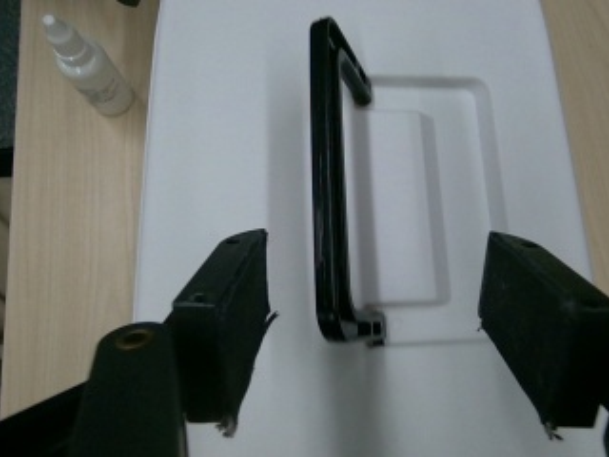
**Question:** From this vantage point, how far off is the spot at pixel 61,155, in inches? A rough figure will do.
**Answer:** 12 in.

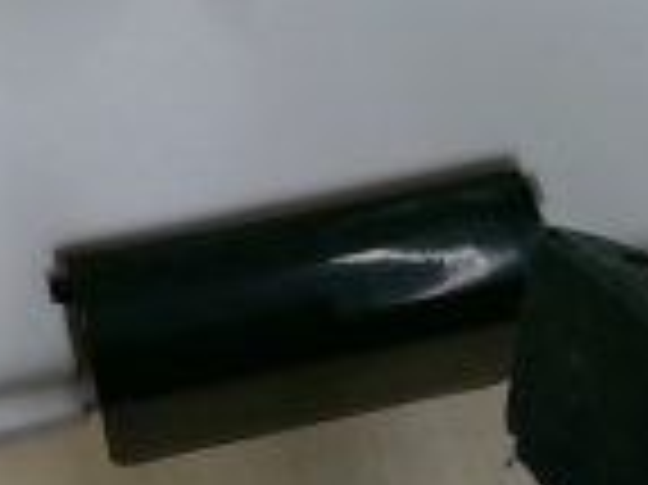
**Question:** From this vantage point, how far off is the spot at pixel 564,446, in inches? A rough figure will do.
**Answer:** 4 in.

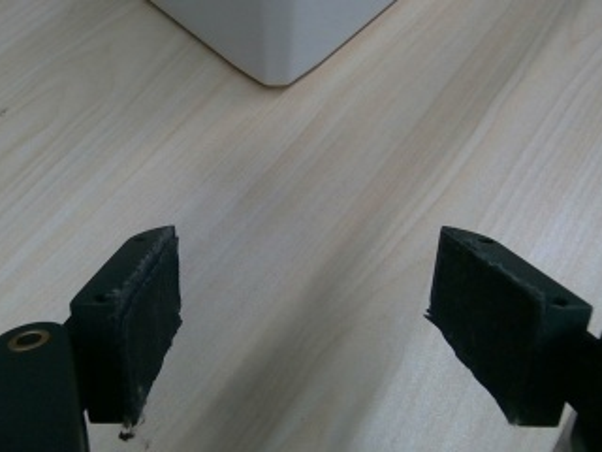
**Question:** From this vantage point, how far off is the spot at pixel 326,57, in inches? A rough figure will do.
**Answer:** 8 in.

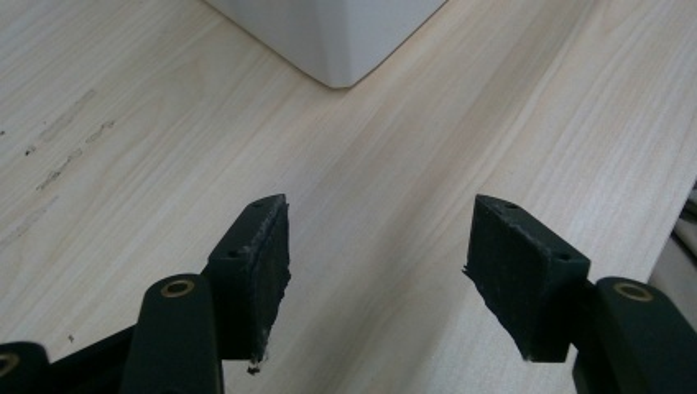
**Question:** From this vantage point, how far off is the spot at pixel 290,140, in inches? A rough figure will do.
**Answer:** 7 in.

